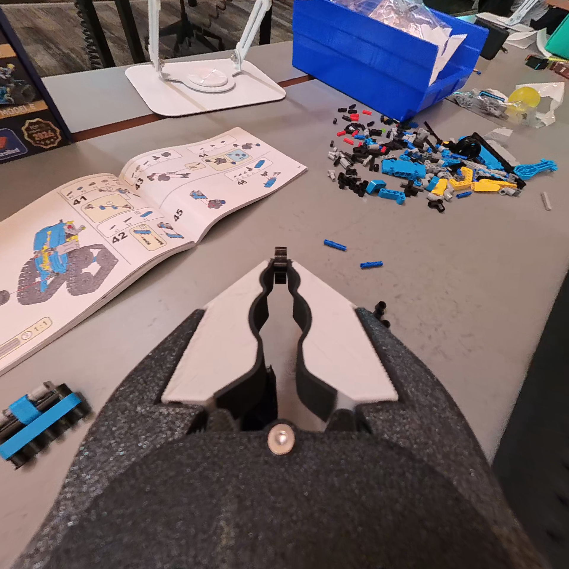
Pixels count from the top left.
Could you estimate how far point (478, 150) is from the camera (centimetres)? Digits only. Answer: 35.6
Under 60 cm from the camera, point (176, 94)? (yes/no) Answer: Yes.
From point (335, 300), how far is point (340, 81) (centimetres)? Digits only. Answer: 51.9
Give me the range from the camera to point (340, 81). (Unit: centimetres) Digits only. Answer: 44.1
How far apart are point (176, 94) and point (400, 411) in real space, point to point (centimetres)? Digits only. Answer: 48.5
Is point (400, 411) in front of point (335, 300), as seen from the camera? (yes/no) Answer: Yes.
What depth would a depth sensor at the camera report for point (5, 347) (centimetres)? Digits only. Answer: 16.3
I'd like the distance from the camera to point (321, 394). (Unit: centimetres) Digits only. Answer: 7.0
